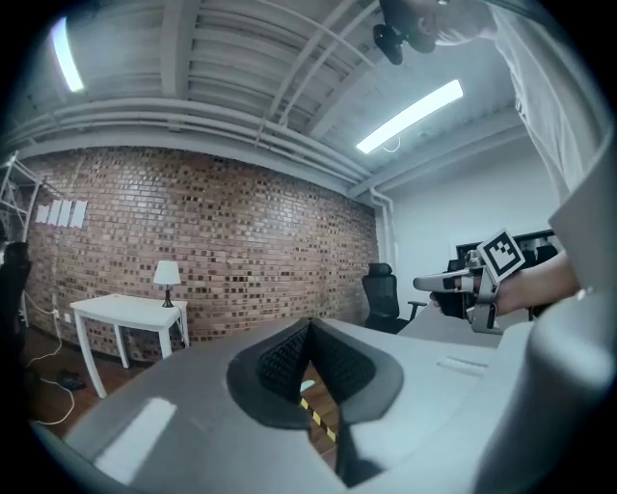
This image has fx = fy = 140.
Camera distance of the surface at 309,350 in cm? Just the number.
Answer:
10
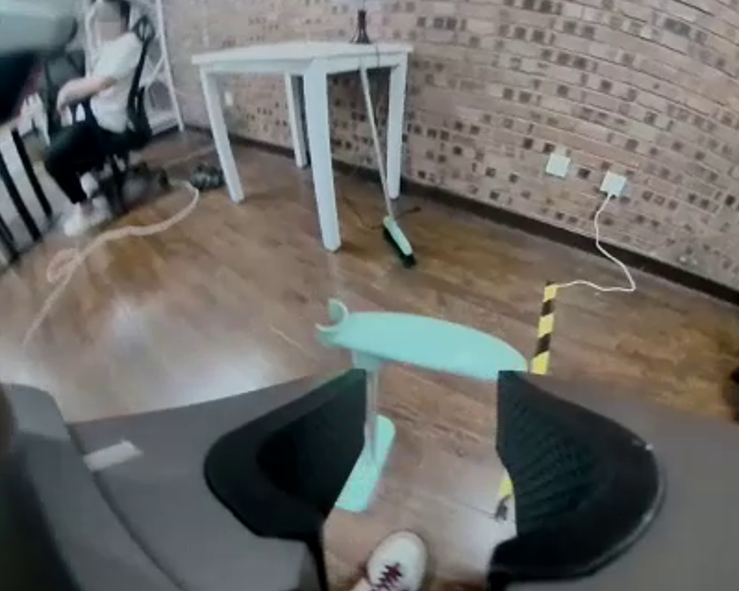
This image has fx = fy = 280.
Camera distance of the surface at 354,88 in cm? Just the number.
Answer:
119
